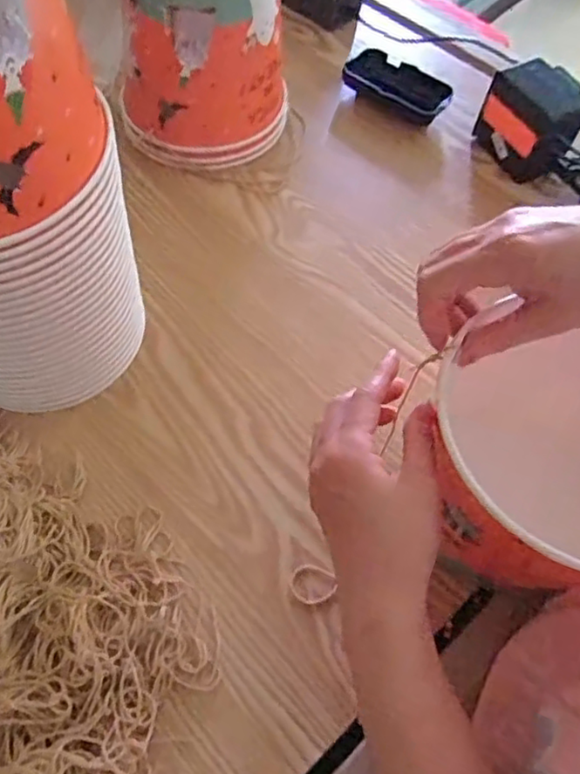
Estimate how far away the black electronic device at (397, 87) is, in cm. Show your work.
Opposite edges: (345, 61), (443, 111)
True span ≈ 11.2 cm
Apparent span = √((443 − 345)² + (111 − 61)²) = 110 px
Focal length ≈ 610 px
Depth = focal length × true span ÷ apparent span = 610 × 11.2 ÷ 110 = 62.1 cm
